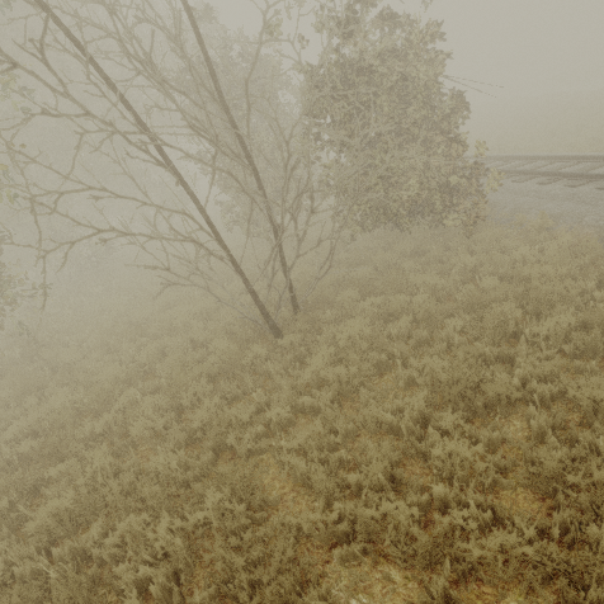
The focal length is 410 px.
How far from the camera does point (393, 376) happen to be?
19.7 feet

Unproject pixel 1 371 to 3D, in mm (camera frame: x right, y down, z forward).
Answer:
(-7975, 1866, 10683)

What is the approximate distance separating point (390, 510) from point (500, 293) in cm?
506

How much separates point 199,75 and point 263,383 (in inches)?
205

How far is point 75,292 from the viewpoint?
17007mm

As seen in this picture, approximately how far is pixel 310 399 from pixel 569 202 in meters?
8.44

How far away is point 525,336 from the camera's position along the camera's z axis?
622 cm

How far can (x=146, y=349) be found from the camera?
28.0ft

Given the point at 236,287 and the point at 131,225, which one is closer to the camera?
the point at 236,287

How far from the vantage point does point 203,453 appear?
18.3ft

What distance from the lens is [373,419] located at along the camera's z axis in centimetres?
524

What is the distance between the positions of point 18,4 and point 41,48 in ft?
52.6

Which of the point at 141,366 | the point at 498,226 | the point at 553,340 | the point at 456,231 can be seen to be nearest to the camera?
the point at 553,340

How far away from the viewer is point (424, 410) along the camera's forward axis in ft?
16.7

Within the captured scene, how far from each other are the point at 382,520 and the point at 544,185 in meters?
10.7

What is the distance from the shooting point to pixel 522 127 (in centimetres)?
2513

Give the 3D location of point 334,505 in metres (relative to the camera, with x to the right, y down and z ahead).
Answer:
(0.33, 2.09, 4.05)

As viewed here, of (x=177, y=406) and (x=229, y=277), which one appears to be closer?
(x=177, y=406)

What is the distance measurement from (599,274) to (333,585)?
6608 millimetres

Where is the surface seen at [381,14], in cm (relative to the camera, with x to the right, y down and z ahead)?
(161, -581, 856)

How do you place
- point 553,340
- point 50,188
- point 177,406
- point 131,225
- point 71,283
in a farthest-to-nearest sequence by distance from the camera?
point 131,225
point 71,283
point 50,188
point 177,406
point 553,340

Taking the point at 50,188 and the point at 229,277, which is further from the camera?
the point at 50,188
